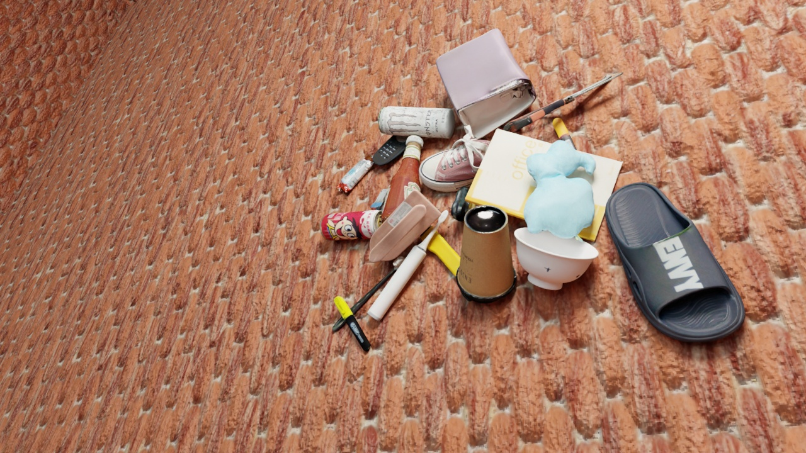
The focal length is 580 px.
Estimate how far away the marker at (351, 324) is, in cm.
98.9
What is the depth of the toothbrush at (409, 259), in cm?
98.1
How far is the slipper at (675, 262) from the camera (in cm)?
75.0
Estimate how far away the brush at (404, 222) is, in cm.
99.0
